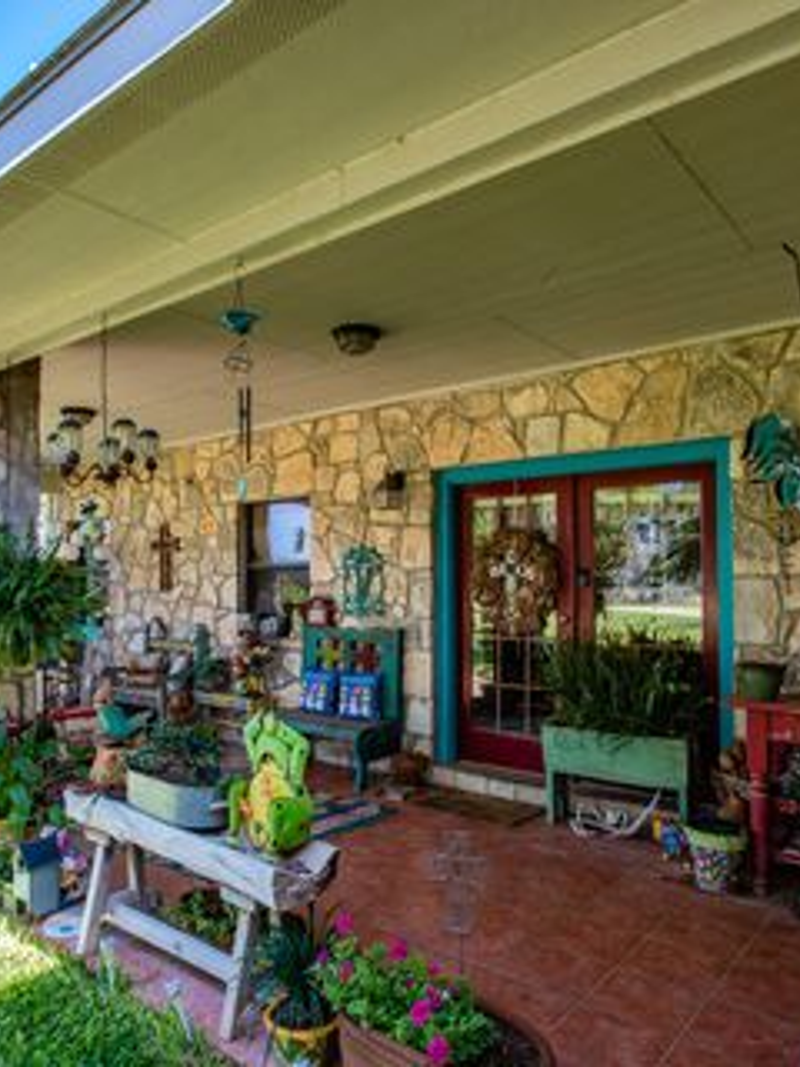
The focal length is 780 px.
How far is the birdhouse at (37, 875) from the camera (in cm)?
306.0
